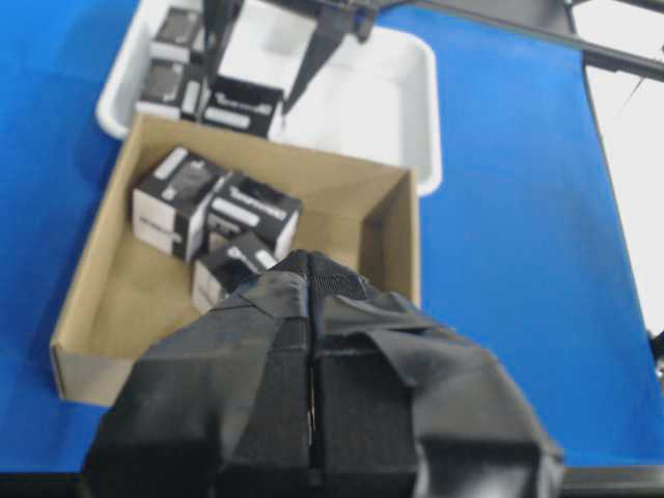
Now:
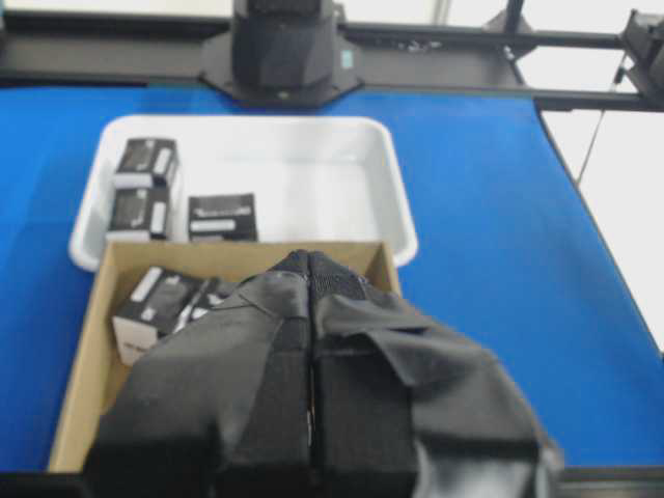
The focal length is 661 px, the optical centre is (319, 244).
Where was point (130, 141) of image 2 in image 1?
[171, 9]
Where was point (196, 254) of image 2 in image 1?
[223, 143]
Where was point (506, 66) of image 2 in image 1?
[561, 10]
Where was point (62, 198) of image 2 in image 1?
[92, 55]
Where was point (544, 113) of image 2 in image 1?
[588, 68]
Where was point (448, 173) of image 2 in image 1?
[482, 111]
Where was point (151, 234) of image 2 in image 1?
[182, 113]
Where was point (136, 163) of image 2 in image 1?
[175, 34]
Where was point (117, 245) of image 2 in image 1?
[147, 118]
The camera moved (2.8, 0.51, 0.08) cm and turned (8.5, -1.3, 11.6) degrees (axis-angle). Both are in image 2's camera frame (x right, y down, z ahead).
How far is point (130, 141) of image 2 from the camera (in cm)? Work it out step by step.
In image 1: (171, 9)
Lens distortion: small
With the camera's turn undone = (171, 9) rotated by (-8.5, 1.3, -11.6) degrees = (159, 146)
Disparity in x = 159 - 130 = 29 px
Pixels from centre = 159 - 319 = -160 px
Depth = (focal length · move right - pixels from centre · move ahead) / disparity = (661 · 2.8 - (-160) · 0.08) / 29 = (1850.8 - (-12.8)) / 29 = 1863.6 / 29 = 64.3 cm
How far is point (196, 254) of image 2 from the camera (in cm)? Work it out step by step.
In image 1: (223, 143)
Lens distortion: small
With the camera's turn undone = (223, 143) rotated by (-8.5, 1.3, -11.6) degrees = (231, 261)
Disparity in x = 231 - 196 = 35 px
Pixels from centre = 231 - 319 = -88 px
Depth = (focal length · move right - pixels from centre · move ahead) / disparity = (661 · 2.8 - (-88) · 0.08) / 35 = (1850.8 - (-7.04)) / 35 = 1857.84 / 35 = 53.1 cm
